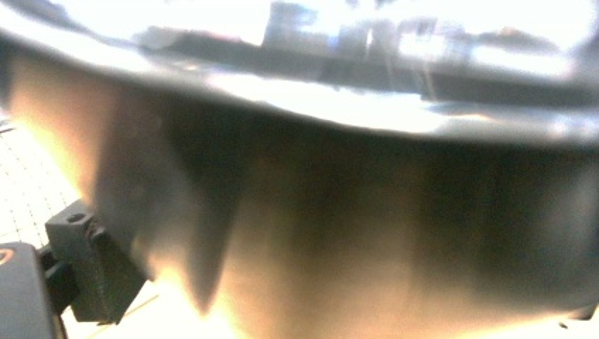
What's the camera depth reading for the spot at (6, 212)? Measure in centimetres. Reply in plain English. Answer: In this image, the depth of the spot at (6, 212) is roughly 29.0 centimetres.
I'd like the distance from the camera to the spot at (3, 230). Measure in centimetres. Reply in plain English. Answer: Relative to the camera, the spot at (3, 230) sits at a depth of 27.6 centimetres.
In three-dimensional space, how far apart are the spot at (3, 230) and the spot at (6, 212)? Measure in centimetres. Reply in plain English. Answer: The distance from the spot at (3, 230) to the spot at (6, 212) is 2.3 centimetres.
